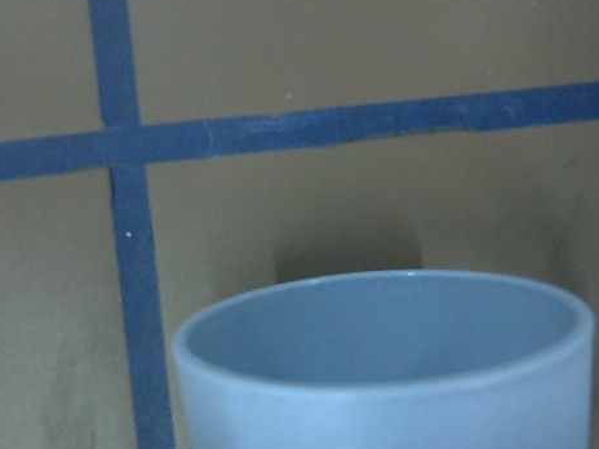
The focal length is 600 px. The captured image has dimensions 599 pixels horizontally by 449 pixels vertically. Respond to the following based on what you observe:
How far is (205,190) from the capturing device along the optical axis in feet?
0.53

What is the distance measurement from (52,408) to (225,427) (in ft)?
0.28

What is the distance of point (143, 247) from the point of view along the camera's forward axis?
0.16 meters

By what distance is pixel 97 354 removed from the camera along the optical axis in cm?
16.2

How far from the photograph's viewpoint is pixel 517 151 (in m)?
0.16

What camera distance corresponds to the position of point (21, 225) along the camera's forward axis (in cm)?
16.2

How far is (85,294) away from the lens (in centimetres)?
16.2

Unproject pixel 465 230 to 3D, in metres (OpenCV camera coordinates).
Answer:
(0.044, 0.002, 0.158)

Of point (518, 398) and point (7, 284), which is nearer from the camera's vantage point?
point (518, 398)

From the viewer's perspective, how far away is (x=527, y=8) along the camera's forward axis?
0.16 metres

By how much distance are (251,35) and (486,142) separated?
68mm

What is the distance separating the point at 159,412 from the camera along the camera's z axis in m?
0.16

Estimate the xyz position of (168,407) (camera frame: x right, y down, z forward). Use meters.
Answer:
(-0.035, 0.049, 0.162)

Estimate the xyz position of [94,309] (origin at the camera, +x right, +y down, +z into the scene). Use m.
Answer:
(-0.055, 0.023, 0.162)

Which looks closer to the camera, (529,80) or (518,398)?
(518,398)

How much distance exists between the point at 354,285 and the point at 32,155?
0.09 m

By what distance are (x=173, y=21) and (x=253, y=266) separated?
2.64 inches

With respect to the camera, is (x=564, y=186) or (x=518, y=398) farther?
(x=564, y=186)

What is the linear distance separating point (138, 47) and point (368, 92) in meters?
0.06

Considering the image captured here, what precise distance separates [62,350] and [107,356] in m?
0.01

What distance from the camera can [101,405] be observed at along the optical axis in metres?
0.16
